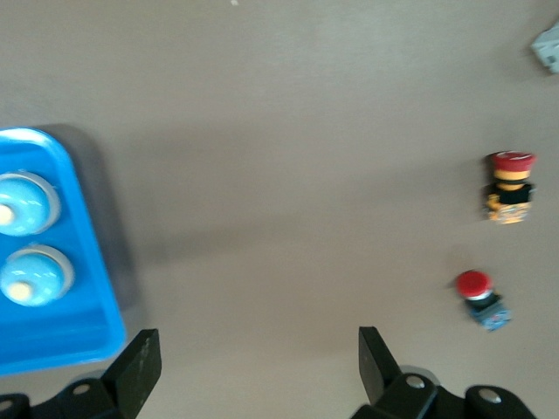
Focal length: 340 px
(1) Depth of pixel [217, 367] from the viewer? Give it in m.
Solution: 0.444
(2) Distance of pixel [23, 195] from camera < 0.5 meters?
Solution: Yes.
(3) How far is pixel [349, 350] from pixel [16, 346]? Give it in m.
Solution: 0.412
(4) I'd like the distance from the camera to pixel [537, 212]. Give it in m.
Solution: 0.411
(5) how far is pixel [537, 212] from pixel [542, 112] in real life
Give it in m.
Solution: 0.121
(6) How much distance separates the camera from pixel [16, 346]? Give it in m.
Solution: 0.397
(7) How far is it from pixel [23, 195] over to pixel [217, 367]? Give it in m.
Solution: 0.302
